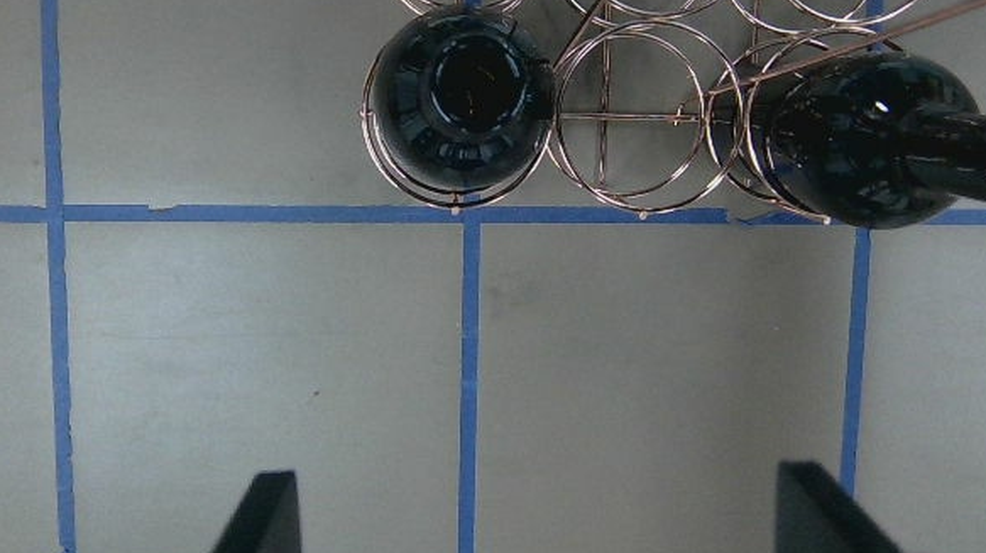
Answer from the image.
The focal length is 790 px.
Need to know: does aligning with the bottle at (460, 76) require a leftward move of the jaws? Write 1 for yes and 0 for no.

1

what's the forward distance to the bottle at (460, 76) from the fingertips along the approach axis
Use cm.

13.4 cm.

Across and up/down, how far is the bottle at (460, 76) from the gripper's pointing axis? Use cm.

Left by 1.7 cm; up by 8.6 cm.

